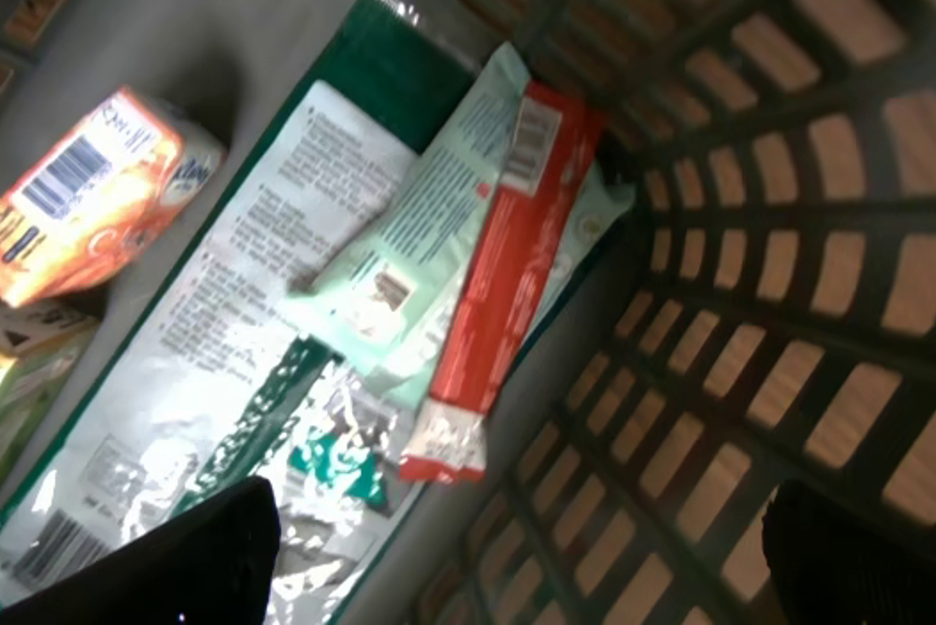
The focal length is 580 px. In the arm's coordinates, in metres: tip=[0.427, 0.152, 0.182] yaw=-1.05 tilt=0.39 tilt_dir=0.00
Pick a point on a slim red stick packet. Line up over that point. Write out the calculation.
Slim red stick packet: pixel (559, 125)
Going straight down, the gripper lands at: (451, 358)
Error right in the image ~ 0.040 m
Error up in the image ~ 0.084 m
Image right, in the arm's axes = (cos(yaw), sin(yaw)) = (cos(-1.05), sin(-1.05)) = (0.498, -0.867)
Image up, in the arm's axes = (-sin(yaw), cos(yaw)) = (0.867, 0.498)
Move = error right * image right + error up * image up = 0.040 * (0.498, -0.867) + 0.084 * (0.867, 0.498) = (0.093, 0.007) m
Target = tip + move = (0.427, 0.152) + (0.093, 0.007) = (0.520, 0.159) m
Length of the move = sqrt(0.093**2 + 0.007**2) = 0.093 m
Lined up to begin with (within 0.02 m)? 0.093 >= 0.02, so no
